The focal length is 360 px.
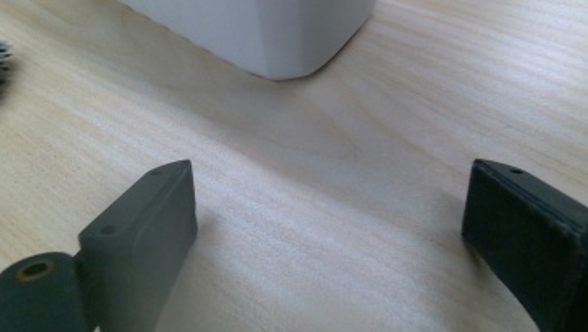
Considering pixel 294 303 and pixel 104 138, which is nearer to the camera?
pixel 294 303

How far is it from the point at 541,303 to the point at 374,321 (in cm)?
3.9

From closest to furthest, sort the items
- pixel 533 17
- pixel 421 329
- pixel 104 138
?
1. pixel 421 329
2. pixel 104 138
3. pixel 533 17

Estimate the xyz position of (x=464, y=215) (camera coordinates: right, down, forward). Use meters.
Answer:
(0.048, 0.014, 0.100)

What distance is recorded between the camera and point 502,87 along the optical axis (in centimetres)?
12.7

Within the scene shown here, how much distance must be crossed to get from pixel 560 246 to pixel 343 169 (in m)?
0.061

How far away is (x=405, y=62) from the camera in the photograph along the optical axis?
0.437 feet

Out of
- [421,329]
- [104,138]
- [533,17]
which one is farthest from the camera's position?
[533,17]

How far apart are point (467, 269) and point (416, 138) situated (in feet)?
0.142

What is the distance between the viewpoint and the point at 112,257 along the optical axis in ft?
0.196

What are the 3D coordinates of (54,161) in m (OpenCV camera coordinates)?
(-0.079, -0.002, 0.117)

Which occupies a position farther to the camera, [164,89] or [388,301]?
[164,89]

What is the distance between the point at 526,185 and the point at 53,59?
0.164m

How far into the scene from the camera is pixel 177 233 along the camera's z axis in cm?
8.0

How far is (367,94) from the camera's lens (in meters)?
0.127

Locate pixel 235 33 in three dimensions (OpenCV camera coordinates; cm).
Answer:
(-1.9, -4.2, 11.2)

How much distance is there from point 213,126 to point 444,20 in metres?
0.103

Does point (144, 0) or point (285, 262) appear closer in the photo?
point (285, 262)

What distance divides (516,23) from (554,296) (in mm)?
121

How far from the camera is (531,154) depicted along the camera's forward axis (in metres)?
0.114

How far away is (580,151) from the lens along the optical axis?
0.114 meters

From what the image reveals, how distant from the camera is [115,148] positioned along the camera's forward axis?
0.119 meters

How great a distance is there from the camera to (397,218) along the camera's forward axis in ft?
0.344
